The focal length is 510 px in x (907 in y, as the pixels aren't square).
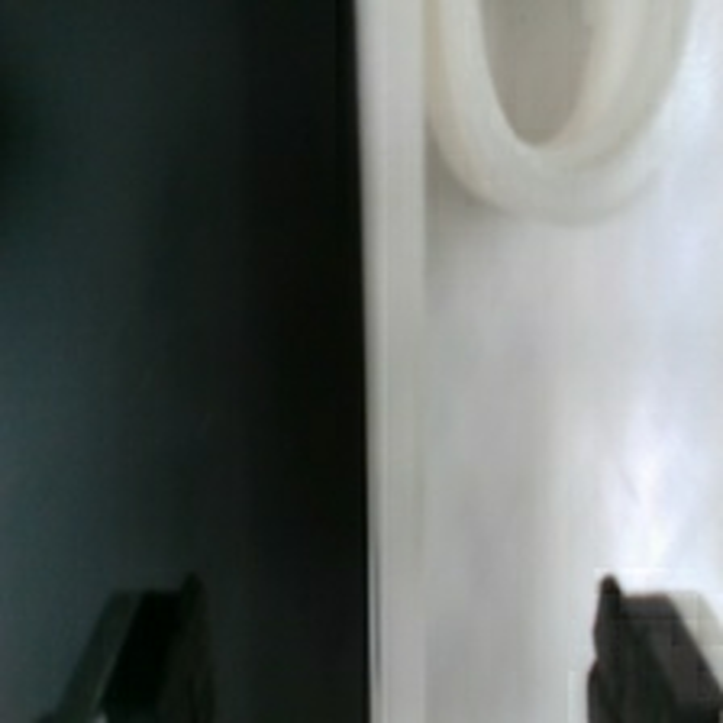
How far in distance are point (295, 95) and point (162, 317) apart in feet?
0.107

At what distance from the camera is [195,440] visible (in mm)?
96

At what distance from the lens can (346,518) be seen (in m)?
0.099

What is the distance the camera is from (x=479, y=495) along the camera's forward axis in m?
0.100

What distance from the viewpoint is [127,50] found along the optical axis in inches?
3.35

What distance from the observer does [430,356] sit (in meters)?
0.096

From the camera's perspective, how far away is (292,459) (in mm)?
97

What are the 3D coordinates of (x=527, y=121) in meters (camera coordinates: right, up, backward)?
(0.029, 0.024, -0.091)

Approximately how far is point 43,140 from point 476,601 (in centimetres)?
9.2

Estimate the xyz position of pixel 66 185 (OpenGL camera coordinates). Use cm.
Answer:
(-5.1, 1.6, -8.8)

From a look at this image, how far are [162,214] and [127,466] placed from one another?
1.10 inches

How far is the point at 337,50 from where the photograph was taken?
0.088 metres

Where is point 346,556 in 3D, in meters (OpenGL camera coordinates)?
(-0.004, -0.022, -0.100)

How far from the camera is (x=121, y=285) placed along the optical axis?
0.298ft

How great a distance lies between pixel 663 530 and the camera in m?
0.102

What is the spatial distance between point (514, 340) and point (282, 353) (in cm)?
4.4

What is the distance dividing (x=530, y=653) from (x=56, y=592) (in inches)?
3.69

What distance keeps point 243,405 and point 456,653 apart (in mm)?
51
